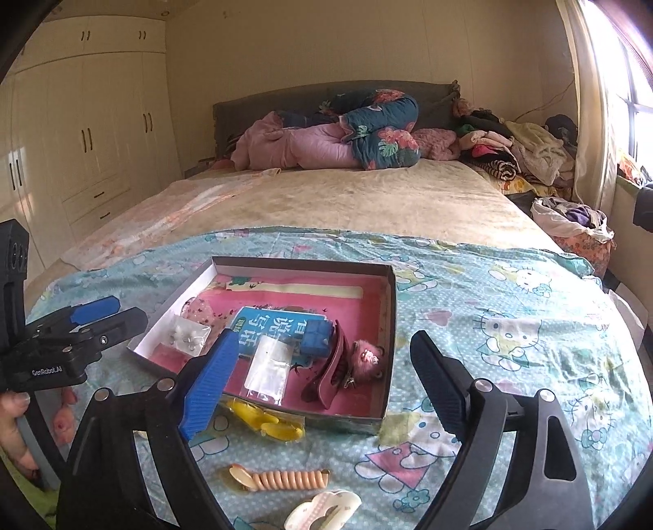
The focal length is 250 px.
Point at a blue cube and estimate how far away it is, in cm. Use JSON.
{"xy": [316, 341], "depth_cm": 25.2}
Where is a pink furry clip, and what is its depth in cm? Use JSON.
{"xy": [368, 357], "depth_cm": 21.9}
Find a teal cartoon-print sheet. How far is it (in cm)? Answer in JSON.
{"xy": [529, 321], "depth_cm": 24.6}
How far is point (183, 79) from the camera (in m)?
1.861
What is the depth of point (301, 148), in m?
1.160
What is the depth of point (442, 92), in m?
1.456
